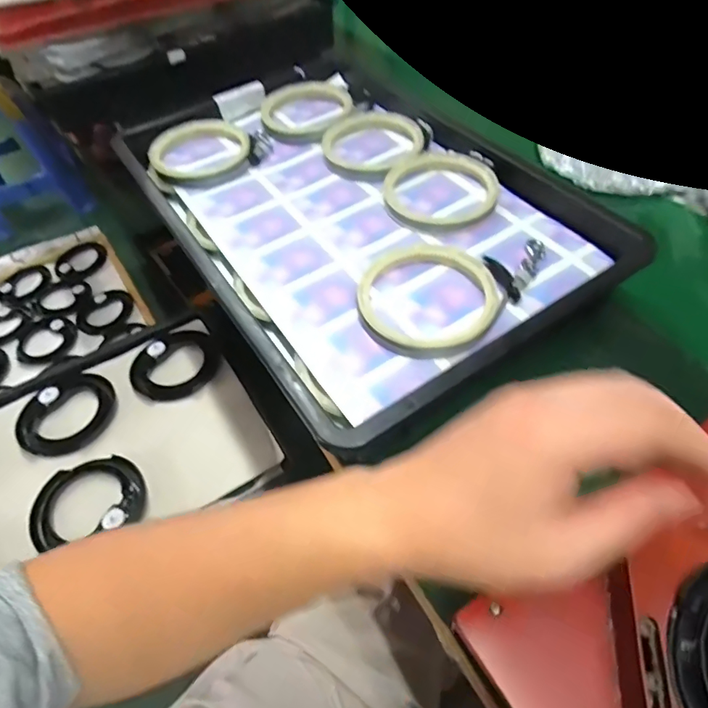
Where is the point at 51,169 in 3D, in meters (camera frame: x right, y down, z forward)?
(-1.110, -0.679, 1.722)

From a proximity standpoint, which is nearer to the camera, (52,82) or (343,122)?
(343,122)

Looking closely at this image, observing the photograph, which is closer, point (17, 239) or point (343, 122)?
point (343, 122)

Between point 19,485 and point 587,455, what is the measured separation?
688 mm

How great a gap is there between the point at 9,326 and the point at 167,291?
0.62 meters

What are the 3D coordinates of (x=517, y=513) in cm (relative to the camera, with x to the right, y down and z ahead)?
(6.8, 6.6, 19.5)

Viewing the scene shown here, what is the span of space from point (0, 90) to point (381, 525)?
198.6cm

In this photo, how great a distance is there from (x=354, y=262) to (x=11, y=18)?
566 millimetres

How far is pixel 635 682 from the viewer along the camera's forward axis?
0.24 meters

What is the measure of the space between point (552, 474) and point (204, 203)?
19.56 inches

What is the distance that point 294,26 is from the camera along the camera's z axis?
32.71 inches

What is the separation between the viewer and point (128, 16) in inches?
26.40

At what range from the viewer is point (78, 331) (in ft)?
3.59

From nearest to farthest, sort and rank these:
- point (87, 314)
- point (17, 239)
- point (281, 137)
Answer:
point (281, 137)
point (87, 314)
point (17, 239)

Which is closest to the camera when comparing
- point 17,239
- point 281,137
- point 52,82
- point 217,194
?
point 217,194

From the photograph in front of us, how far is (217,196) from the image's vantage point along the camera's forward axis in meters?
0.56

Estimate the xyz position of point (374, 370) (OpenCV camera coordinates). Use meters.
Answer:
(0.018, 0.014, 0.401)

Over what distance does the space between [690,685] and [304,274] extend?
0.41 m

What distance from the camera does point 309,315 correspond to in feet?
1.45

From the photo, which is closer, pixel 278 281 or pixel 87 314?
pixel 278 281

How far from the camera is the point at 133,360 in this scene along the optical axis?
72.8cm

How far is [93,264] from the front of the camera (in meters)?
1.22

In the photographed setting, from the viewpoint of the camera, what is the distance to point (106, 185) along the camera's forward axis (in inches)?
70.75
